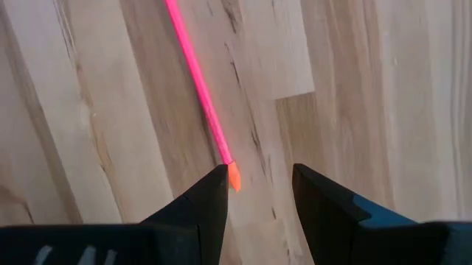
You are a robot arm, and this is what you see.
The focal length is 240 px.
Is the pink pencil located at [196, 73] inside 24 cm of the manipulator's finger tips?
Yes

